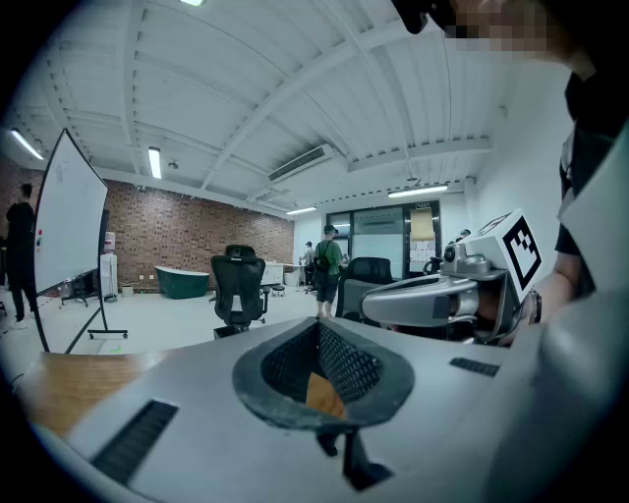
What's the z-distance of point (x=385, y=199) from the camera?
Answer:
4.263 m
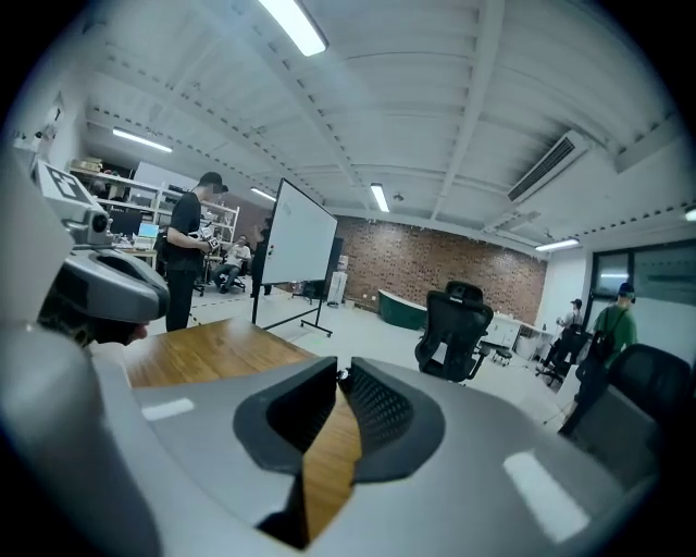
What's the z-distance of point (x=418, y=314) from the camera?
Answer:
3.623 m
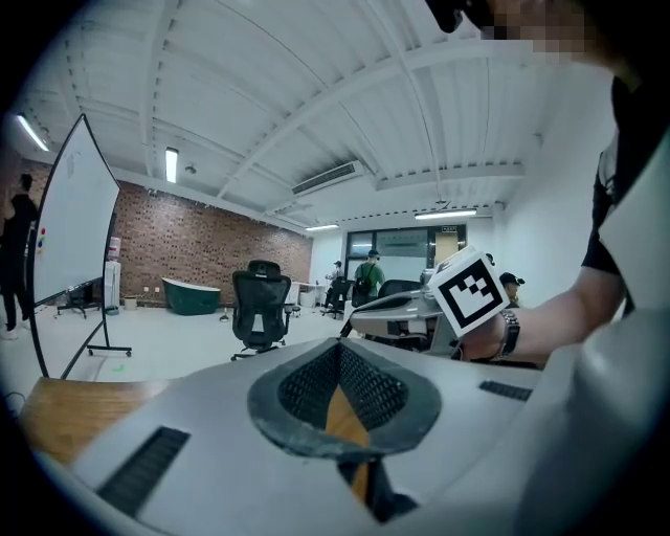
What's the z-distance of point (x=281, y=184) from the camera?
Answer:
3.166 m
